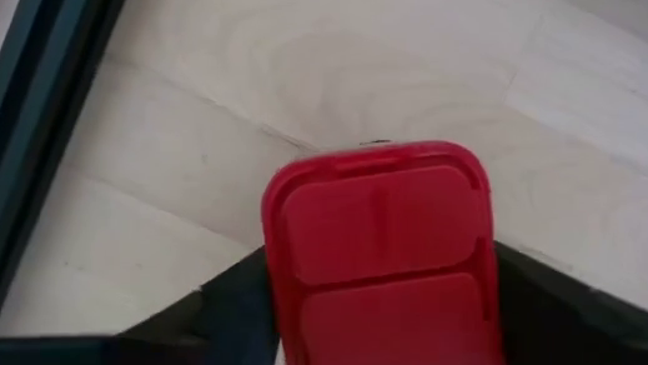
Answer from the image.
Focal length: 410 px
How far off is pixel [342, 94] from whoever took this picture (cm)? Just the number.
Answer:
15.7
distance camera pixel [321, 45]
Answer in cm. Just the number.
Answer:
15.5
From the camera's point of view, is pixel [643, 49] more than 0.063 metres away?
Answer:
yes
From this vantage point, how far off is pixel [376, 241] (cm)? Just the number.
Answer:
8.0
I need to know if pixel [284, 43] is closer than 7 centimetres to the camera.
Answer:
no
